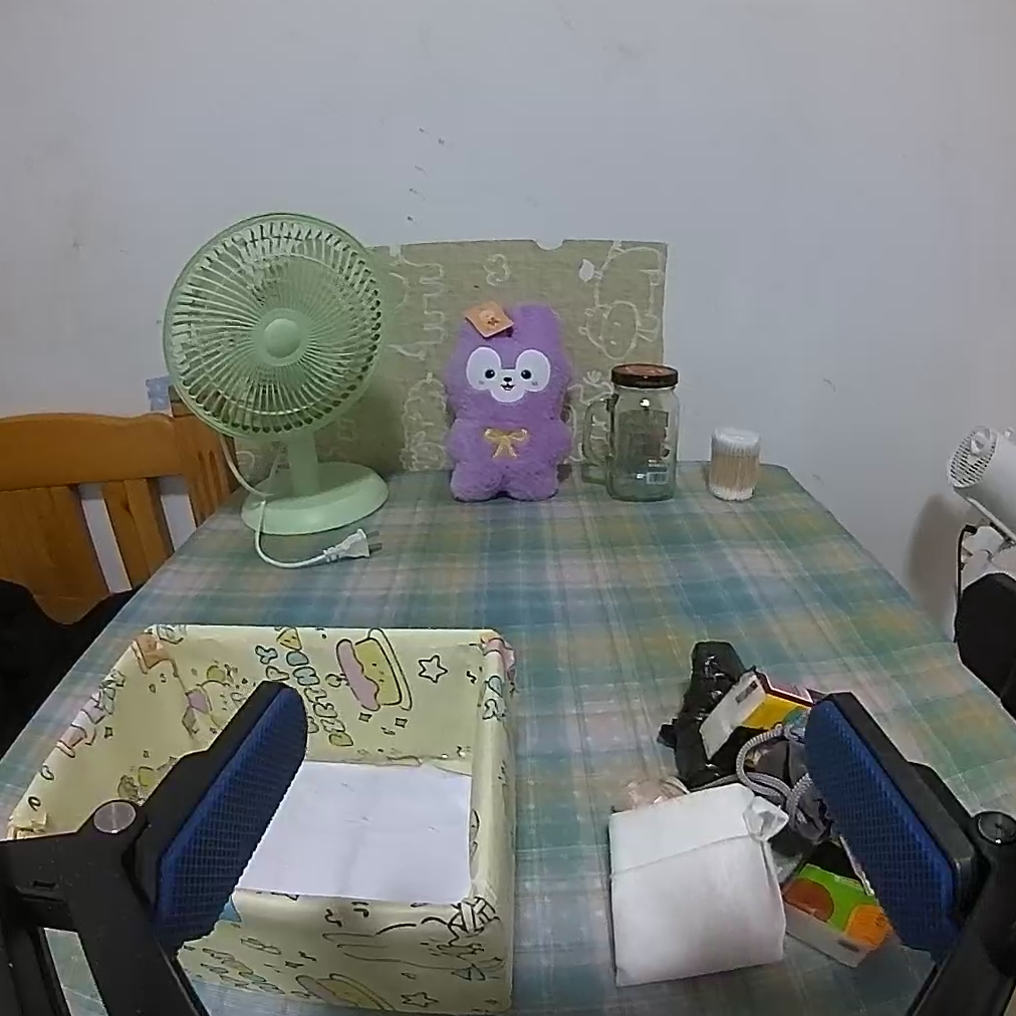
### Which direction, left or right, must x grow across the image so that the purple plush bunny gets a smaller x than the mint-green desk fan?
Left.

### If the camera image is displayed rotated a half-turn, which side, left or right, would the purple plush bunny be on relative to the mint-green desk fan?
Left.

